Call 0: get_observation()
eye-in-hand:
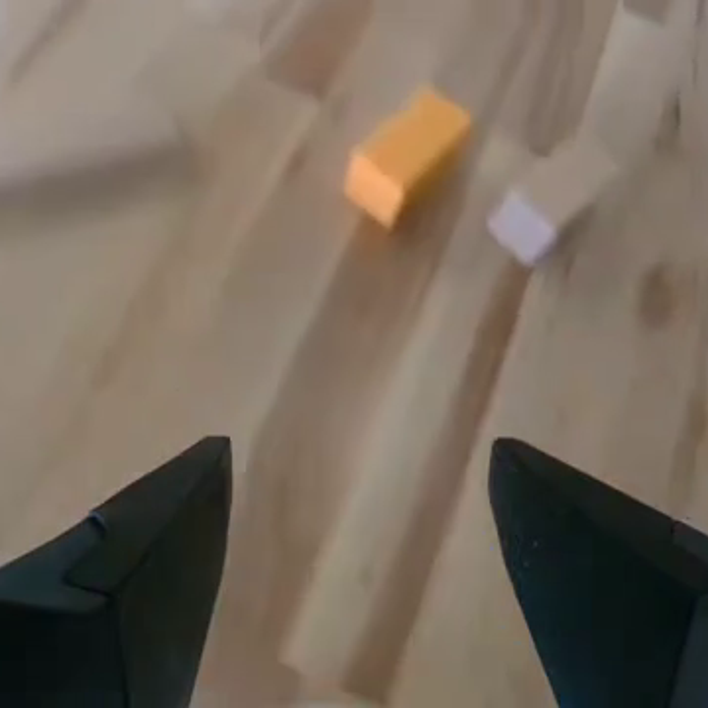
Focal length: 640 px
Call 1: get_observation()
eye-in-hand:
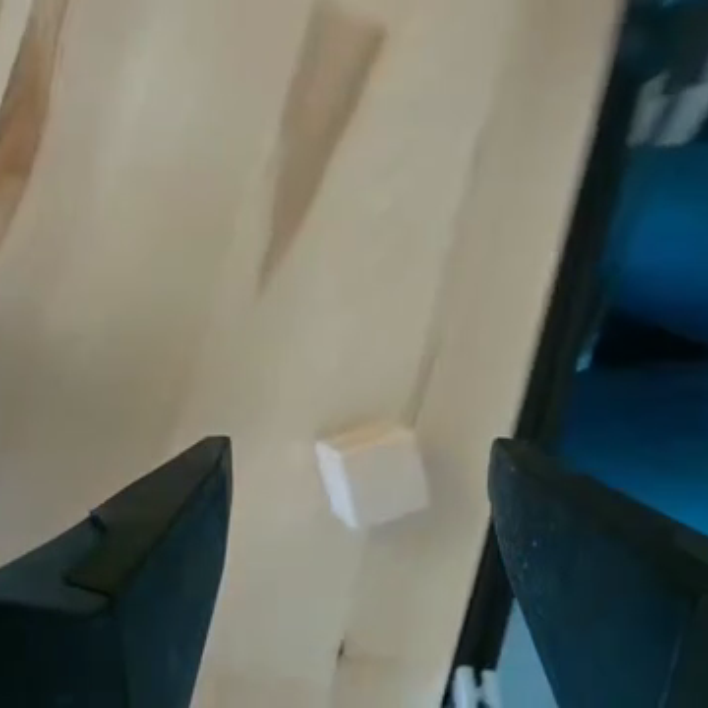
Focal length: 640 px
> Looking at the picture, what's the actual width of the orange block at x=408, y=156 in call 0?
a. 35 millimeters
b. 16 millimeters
a
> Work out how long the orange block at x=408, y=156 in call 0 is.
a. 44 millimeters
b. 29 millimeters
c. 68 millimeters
c
